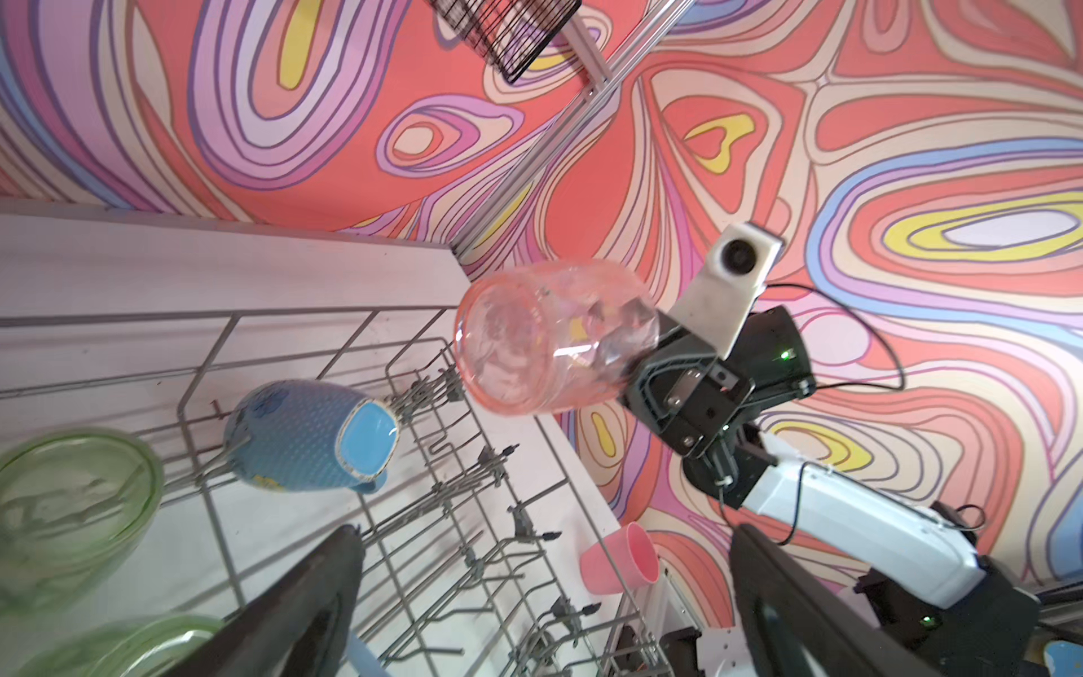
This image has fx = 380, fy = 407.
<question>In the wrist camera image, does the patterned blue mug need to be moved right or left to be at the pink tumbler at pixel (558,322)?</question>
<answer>right</answer>
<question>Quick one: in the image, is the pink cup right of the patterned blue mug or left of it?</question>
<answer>right</answer>
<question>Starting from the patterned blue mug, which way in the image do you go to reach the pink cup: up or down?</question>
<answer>down</answer>
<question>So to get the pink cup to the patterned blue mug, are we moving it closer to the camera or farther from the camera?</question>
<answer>closer</answer>
